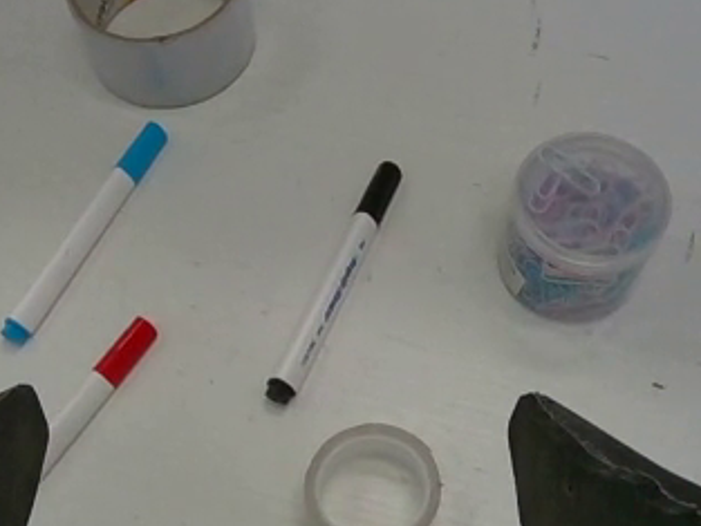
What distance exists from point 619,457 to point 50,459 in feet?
0.93

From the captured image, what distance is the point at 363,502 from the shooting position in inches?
13.23

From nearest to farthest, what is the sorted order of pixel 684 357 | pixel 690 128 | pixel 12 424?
pixel 12 424 < pixel 684 357 < pixel 690 128

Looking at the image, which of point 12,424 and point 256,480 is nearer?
point 12,424

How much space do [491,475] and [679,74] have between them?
0.731ft

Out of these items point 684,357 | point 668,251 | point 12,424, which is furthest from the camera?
point 668,251

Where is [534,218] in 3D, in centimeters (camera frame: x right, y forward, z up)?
(6.9, 33.8, 1.7)

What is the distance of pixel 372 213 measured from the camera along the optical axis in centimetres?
39.3

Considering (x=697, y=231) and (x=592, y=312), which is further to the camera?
(x=697, y=231)

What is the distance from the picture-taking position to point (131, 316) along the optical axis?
378 millimetres

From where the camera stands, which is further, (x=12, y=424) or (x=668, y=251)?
(x=668, y=251)

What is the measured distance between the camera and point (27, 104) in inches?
17.19

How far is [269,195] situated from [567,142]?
0.443 feet

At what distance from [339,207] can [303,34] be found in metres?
0.10

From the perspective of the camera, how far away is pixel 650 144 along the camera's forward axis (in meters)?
0.42

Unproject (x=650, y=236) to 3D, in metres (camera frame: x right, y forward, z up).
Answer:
(0.112, 0.333, 0.010)

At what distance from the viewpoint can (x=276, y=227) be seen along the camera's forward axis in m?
0.40

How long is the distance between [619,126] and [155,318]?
0.23 m

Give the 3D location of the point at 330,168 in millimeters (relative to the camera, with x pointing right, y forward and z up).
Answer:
(-10, 413, 43)

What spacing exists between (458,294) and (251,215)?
100 millimetres

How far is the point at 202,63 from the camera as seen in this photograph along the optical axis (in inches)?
16.27

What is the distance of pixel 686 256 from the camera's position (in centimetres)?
38.7

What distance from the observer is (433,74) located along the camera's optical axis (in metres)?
0.44
